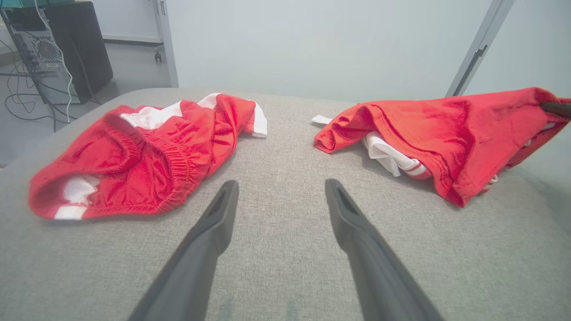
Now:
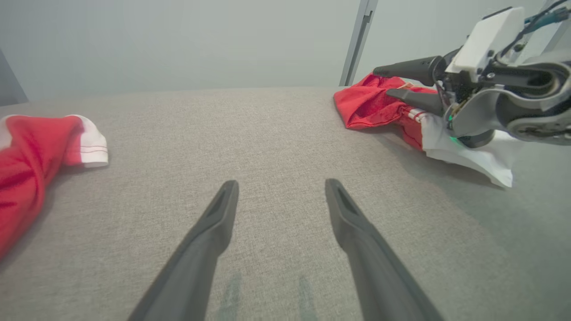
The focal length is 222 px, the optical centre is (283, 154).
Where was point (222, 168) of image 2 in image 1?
[341, 156]
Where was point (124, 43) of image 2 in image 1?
[257, 55]
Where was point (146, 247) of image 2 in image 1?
[294, 191]
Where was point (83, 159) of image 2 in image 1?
[254, 130]
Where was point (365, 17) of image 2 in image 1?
[478, 51]
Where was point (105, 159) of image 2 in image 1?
[265, 133]
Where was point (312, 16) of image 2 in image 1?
[421, 45]
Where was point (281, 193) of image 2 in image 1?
[387, 184]
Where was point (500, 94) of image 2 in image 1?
out of view
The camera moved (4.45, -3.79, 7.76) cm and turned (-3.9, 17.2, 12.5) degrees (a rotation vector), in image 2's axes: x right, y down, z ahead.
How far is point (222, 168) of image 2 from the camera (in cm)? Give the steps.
Match in image 1: (341, 156)
Lens distortion: small
Corrected for the turn = (341, 156) rotated by (3.9, -17.2, -12.5) degrees = (271, 136)
Parallax in x = 271 - 222 = 49 px
Pixels from centre = 271 - 283 = -12 px
Depth = (focal length * move right - pixels from centre * move ahead) / parallax = (222 * 4.45 - (-12) * 7.76) / 49 = (987.9 - (-93.12)) / 49 = 1081.02 / 49 = 22.1 cm
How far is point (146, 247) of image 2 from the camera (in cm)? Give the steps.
Match in image 1: (294, 191)
Lens distortion: small
Corrected for the turn = (294, 191) rotated by (3.9, -17.2, -12.5) degrees = (233, 180)
Parallax in x = 233 - 146 = 87 px
Pixels from centre = 233 - 283 = -50 px
Depth = (focal length * move right - pixels from centre * move ahead) / parallax = (222 * 4.45 - (-50) * 7.76) / 87 = (987.9 - (-388)) / 87 = 1375.9 / 87 = 15.8 cm
